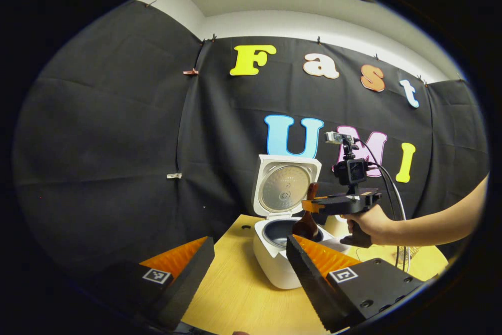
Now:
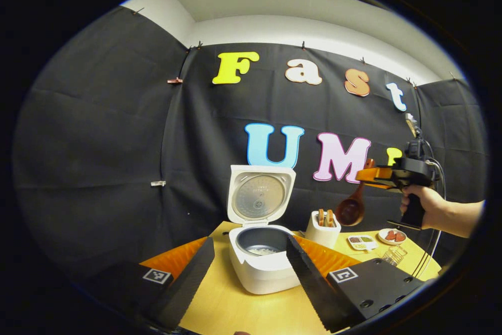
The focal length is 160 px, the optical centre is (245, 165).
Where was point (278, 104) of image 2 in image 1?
[297, 97]
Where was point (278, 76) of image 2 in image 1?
[296, 69]
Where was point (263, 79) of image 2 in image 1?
[281, 72]
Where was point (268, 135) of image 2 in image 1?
[288, 127]
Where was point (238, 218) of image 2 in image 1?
[263, 210]
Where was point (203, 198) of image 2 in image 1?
[220, 190]
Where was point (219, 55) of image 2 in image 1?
[236, 48]
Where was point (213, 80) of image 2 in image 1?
[231, 72]
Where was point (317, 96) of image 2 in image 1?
[335, 90]
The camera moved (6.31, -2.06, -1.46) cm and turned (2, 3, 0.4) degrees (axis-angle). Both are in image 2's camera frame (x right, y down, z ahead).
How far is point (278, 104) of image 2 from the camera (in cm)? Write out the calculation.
Match in image 1: (297, 97)
Lens distortion: too large to triangulate
Estimated depth ≈ 84.2 cm
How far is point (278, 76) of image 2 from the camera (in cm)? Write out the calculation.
Match in image 1: (296, 69)
Lens distortion: too large to triangulate
Estimated depth ≈ 82.6 cm
